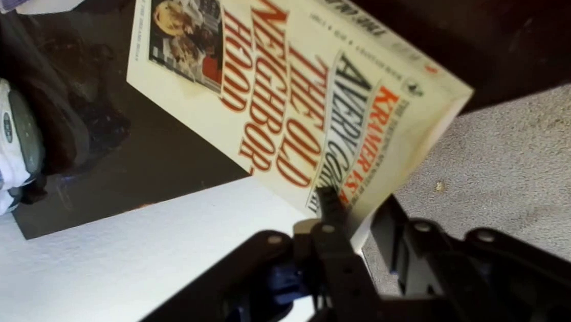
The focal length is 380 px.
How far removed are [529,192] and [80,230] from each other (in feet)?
2.936

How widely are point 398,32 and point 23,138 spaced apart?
1.138 feet

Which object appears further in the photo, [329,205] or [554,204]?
[554,204]

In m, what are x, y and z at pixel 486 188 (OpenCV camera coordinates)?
(0.475, 0.065, 0.881)

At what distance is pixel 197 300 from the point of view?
0.306ft

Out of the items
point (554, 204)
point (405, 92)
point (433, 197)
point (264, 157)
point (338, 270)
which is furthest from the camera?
point (433, 197)

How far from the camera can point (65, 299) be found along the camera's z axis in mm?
535

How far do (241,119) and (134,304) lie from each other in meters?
0.519

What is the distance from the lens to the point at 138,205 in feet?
1.035

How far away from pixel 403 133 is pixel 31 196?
1.465ft

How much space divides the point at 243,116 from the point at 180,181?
11.1cm

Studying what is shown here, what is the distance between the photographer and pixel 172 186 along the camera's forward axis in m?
0.282

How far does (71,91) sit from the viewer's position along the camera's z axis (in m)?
0.317

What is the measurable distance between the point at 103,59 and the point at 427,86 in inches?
9.45

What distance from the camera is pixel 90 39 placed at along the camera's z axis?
0.280 m

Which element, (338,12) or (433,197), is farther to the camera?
(433,197)

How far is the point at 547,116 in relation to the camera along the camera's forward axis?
2.514 feet

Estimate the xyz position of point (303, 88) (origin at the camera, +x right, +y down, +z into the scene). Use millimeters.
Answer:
(8, -31, 160)

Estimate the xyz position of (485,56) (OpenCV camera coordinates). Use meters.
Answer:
(0.077, -0.040, 0.145)

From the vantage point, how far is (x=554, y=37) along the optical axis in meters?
0.132

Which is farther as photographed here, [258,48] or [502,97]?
[258,48]

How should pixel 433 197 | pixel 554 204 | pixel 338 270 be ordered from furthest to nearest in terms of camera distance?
pixel 433 197 → pixel 554 204 → pixel 338 270

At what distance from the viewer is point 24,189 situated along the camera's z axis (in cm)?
43.5
